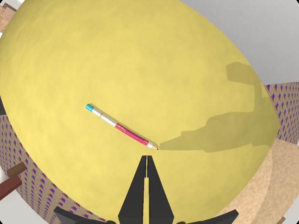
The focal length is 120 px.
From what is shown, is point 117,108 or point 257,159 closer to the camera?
point 117,108

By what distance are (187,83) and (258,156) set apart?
0.298 metres

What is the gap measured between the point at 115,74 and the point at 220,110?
0.195 m

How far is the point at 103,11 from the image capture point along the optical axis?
16.0 centimetres

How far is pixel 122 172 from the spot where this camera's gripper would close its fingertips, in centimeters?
7.7

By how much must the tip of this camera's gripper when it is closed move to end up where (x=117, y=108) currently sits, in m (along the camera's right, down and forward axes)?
(-0.047, -0.071, 0.028)

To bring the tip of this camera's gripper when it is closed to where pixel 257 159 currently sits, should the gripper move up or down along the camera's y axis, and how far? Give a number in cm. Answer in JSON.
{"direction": "down", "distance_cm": 6.7}

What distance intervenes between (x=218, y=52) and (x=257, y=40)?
0.318m

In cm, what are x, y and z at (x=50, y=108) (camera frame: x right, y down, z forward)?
(-20.0, -0.7, 17.3)

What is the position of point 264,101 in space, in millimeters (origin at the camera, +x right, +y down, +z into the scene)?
(295, -26, 188)

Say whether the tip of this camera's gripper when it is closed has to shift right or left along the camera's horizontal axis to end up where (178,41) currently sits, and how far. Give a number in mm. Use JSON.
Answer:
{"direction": "right", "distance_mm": 54}

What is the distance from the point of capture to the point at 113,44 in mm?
168

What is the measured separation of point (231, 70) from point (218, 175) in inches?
8.91

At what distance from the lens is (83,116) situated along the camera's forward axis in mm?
177

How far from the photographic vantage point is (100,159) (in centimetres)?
18.4

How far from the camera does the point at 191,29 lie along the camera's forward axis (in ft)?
0.557

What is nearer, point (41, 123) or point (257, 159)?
point (41, 123)

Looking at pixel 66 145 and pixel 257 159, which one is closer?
pixel 66 145

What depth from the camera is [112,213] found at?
19.7 cm

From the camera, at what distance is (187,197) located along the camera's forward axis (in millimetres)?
198

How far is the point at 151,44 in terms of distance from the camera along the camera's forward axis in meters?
0.171

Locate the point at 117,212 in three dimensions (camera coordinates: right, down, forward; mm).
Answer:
(-77, 244, 197)

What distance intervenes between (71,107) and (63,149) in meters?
0.095

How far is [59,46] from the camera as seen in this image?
162 millimetres

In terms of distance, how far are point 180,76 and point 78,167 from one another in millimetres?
258
